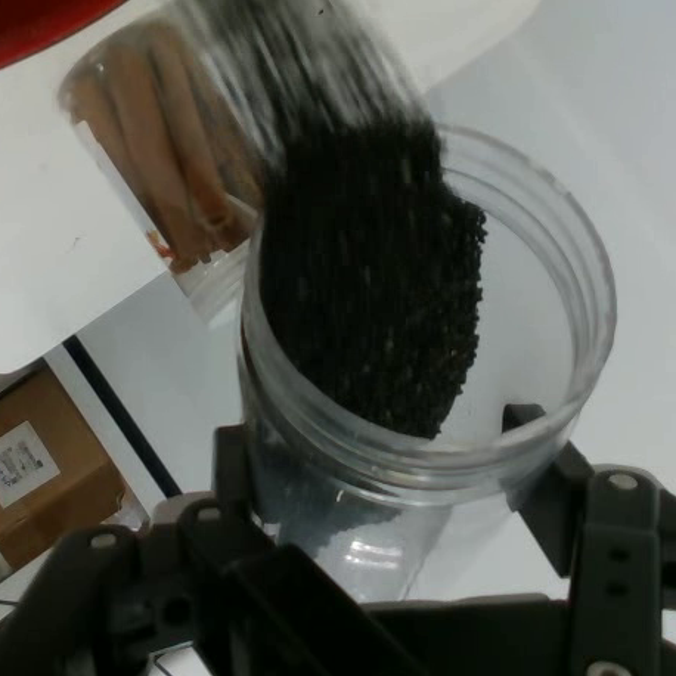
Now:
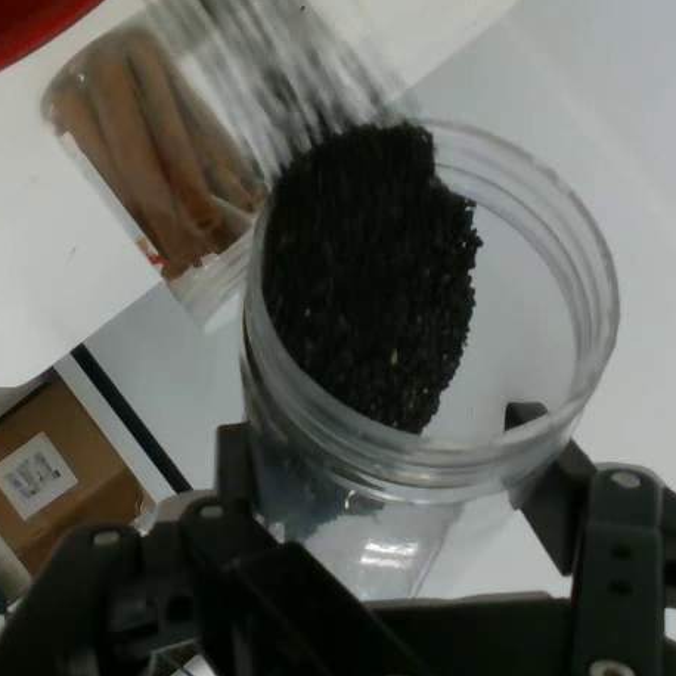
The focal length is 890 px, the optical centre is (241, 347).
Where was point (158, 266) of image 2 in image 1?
[167, 259]
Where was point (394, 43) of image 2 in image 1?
[407, 53]
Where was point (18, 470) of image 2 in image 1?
[0, 457]
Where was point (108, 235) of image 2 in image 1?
[111, 227]
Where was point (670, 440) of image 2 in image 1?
[653, 463]
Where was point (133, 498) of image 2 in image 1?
[115, 491]
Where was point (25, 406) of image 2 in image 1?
[11, 394]
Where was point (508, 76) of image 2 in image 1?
[514, 92]
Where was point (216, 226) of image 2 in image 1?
[227, 223]
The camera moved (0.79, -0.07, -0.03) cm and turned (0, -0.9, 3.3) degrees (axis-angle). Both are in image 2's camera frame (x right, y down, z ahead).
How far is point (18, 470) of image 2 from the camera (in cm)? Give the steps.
In image 1: (0, 457)
Lens distortion: small
Without the rotation = (0, 457) rotated by (0, 0.9, -3.3) degrees = (22, 470)
Disparity in x = 22 - 18 = 4 px, too small to triangulate
Estimated depth: about 138.8 cm
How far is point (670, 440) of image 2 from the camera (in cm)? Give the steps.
In image 1: (653, 463)
Lens distortion: small
Without the rotation = (653, 463) rotated by (0, 0.9, -3.3) degrees = (676, 439)
Disparity in x = 676 - 670 = 6 px, too small to triangulate
Estimated depth: about 107.8 cm
